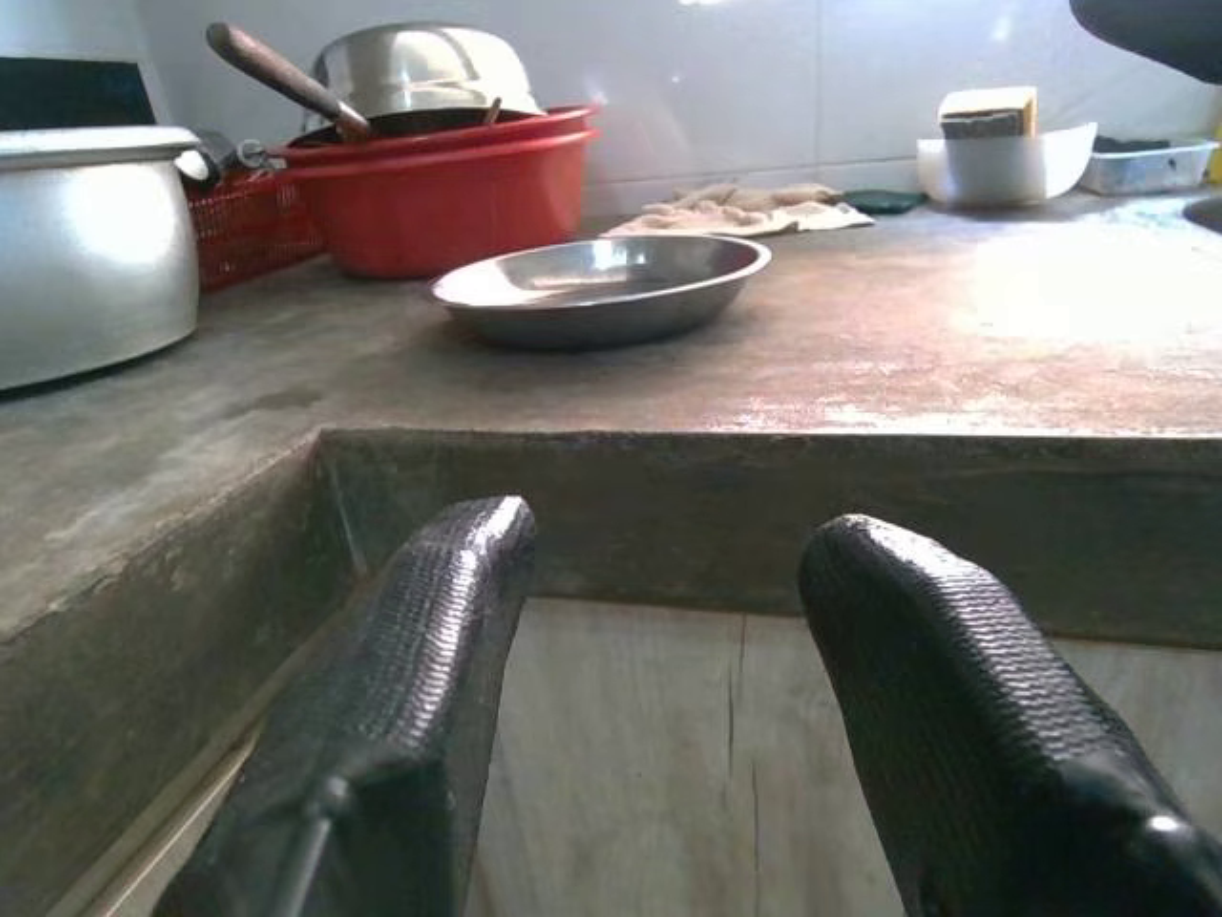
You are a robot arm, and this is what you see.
> How far is the large bowl at (x=978, y=170) from where the picture was taken? No need to be exact.
Maybe 62 cm.
> Quick check: width of the large bowl at (x=978, y=170)? No need to be exact.
Looks like 5 cm.
> What's the 3D distance the steel bowl at (x=396, y=67) to the large bowl at (x=978, y=170)? No need to be exact.
47 cm
